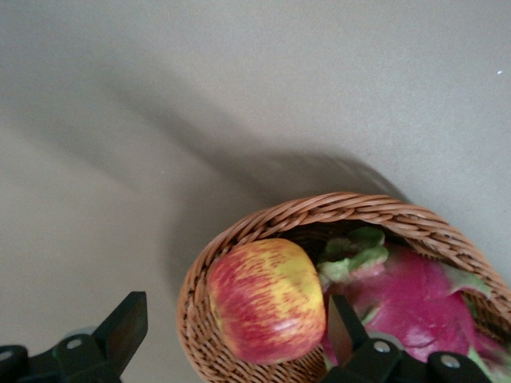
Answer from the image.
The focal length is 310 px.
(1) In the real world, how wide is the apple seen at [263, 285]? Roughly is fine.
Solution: about 0.06 m
